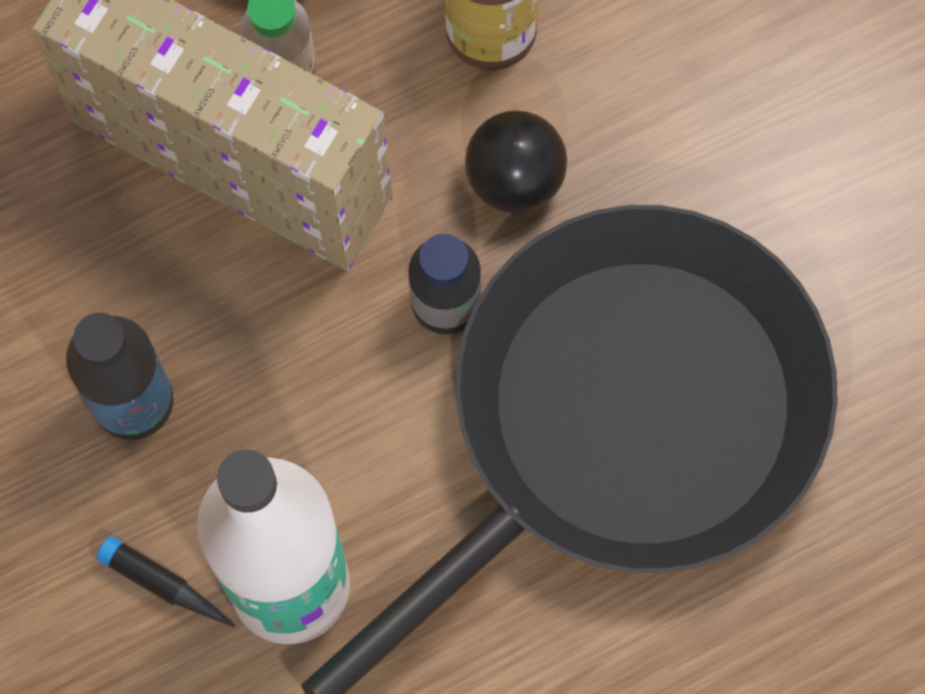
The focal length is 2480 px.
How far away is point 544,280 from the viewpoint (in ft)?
5.271

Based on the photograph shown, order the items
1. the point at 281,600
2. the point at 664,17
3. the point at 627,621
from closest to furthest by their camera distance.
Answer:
the point at 281,600
the point at 627,621
the point at 664,17

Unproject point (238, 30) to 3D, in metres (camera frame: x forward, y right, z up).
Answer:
(1.675, -0.151, 0.214)

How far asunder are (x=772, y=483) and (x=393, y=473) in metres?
0.241

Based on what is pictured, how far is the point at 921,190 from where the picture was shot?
1639 millimetres

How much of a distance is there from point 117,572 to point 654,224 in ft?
1.339

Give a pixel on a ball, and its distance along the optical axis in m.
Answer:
(515, 161), 1.578 m

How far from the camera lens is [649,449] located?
5.210 feet

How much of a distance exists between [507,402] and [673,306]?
0.415 ft

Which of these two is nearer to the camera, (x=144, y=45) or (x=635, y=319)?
(x=144, y=45)

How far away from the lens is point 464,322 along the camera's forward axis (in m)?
1.601

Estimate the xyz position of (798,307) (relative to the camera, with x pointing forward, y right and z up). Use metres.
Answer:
(1.579, 0.214, 0.025)

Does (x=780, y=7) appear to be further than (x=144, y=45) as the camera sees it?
Yes

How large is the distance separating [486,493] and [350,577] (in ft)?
0.335

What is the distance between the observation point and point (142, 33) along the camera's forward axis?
1.504 metres

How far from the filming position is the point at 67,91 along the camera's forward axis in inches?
62.63

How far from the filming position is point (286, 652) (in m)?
1.558

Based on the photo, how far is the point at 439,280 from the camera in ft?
5.019
